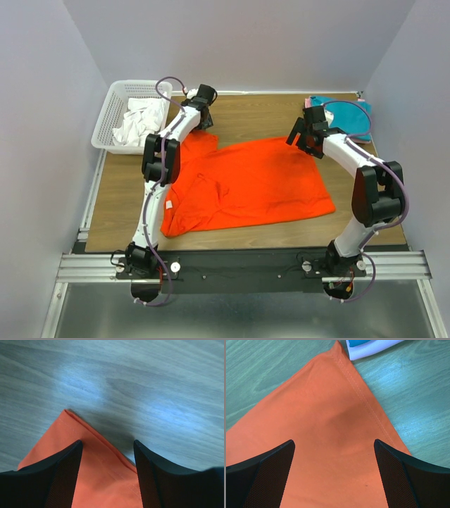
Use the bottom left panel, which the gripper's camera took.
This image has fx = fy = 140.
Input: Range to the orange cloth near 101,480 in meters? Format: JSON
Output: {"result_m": 0.165}
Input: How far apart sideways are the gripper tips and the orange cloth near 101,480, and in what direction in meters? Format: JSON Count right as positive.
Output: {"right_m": -0.007}
